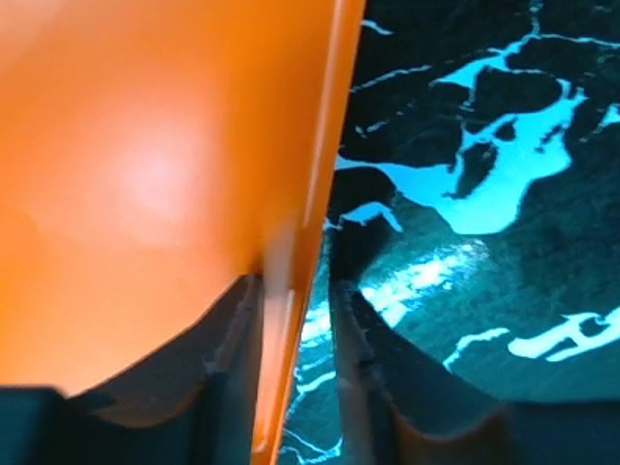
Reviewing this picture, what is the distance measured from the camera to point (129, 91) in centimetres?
12.3

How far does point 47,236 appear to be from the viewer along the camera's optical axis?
0.463 ft

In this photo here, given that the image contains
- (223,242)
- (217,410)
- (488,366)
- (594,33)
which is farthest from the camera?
(488,366)

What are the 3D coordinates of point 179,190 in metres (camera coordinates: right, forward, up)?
(-0.029, 0.135, 0.009)

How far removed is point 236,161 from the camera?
13.2cm

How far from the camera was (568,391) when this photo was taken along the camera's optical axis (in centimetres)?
16.7

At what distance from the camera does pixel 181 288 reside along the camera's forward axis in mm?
149

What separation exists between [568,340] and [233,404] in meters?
0.11

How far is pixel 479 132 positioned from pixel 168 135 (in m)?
0.07

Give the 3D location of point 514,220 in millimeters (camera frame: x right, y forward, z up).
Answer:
(47, 141, 3)

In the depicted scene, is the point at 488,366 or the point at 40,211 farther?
the point at 488,366

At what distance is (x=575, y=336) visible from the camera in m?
0.16

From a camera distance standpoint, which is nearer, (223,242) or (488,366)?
(223,242)

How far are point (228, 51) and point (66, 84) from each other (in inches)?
1.34

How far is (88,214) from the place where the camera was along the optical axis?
138mm

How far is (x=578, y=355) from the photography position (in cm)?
16.1

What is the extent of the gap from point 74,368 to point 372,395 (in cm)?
10.8

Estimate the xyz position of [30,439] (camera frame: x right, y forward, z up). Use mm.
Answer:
(-15, 32, -11)

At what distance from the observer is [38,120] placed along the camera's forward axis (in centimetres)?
12.7

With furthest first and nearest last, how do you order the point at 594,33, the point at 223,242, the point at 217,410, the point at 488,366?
the point at 488,366 > the point at 223,242 > the point at 594,33 > the point at 217,410

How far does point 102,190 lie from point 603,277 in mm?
120

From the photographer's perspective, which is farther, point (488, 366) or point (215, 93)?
point (488, 366)

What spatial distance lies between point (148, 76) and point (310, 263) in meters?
0.06
